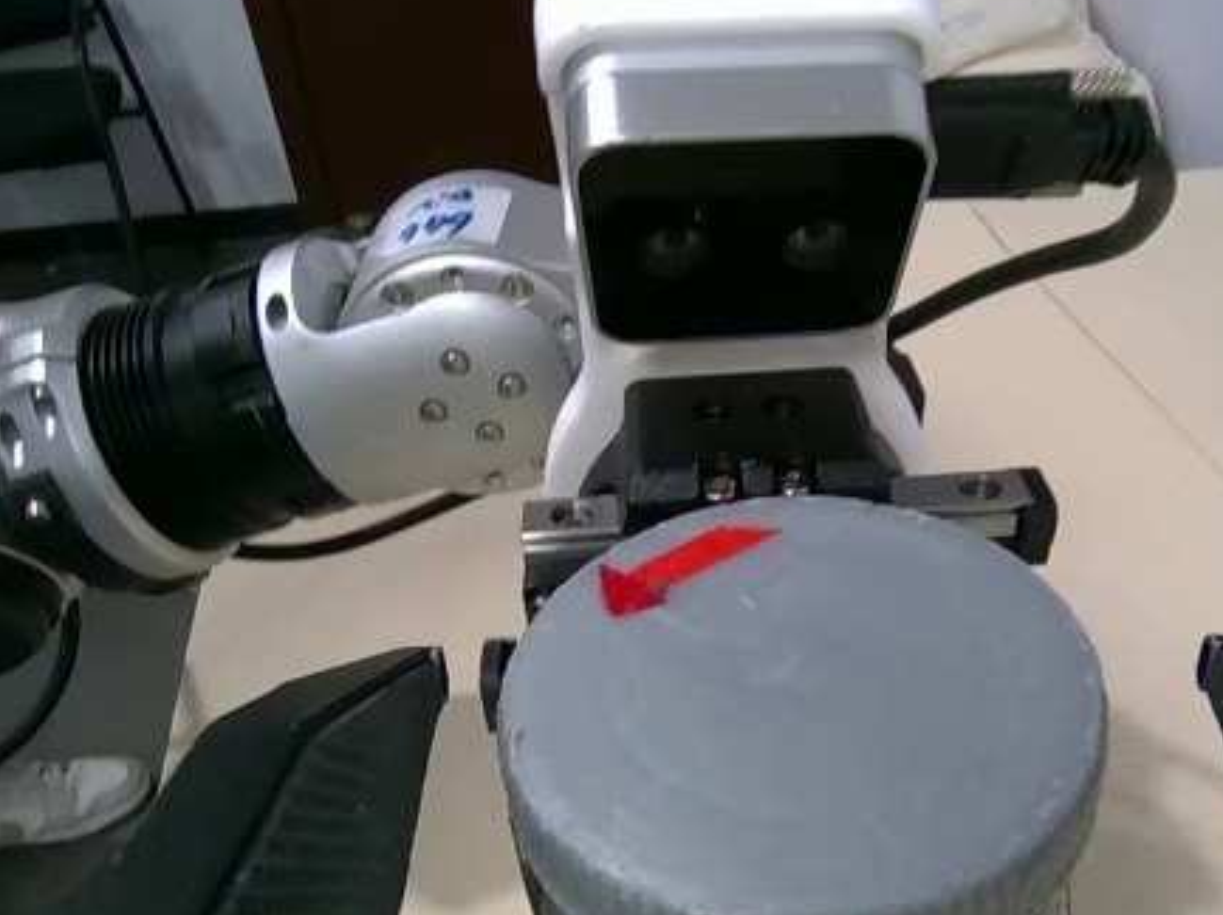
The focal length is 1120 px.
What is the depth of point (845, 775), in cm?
7.5
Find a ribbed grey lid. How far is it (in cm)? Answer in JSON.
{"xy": [806, 778], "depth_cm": 7.5}
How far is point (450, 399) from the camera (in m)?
0.223
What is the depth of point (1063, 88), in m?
0.145
